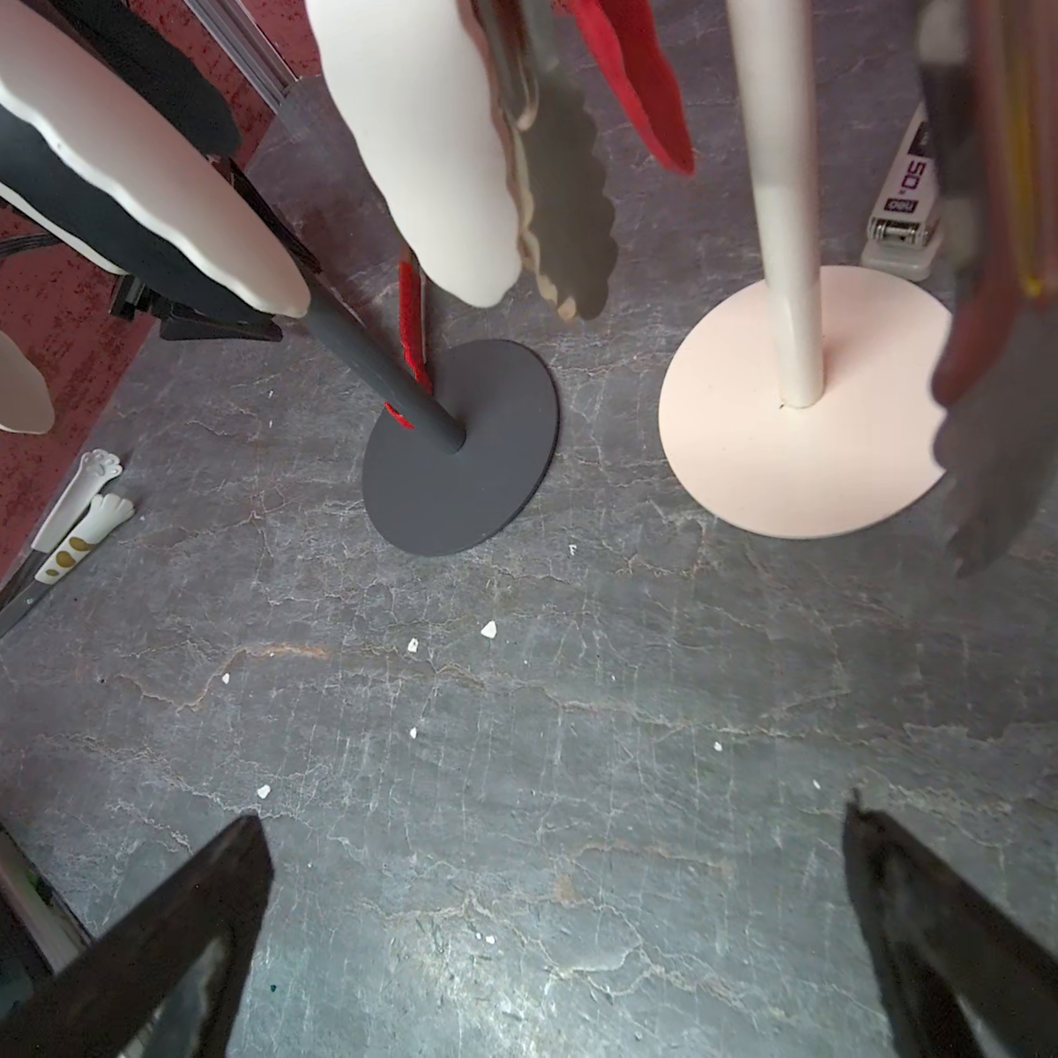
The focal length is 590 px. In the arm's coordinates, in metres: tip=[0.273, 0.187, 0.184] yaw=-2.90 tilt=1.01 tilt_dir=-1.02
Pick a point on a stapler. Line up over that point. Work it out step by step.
Stapler: at (902, 210)
Where the gripper would land: (740, 853)
Error right in the picture ≈ 0.110 m
Error up in the picture ≈ 0.242 m
Picture right, in the arm's axes = (cos(yaw), sin(yaw)) = (cos(-2.90), sin(-2.90)) = (-0.971, -0.239)
Picture up, in the arm's axes = (-sin(yaw), cos(yaw)) = (0.239, -0.971)
Move = error right × picture right + error up × picture up = 0.110 × (-0.971, -0.239) + 0.242 × (0.239, -0.971) = (-0.049, -0.261) m
Goal = tip + move = (0.273, 0.187) + (-0.049, -0.261) = (0.224, -0.074) m
Distance to move = √((-0.049)² + (-0.261)²) = 0.266 m
Already lined up (within 0.02 m)? 0.266 ≥ 0.02, so no
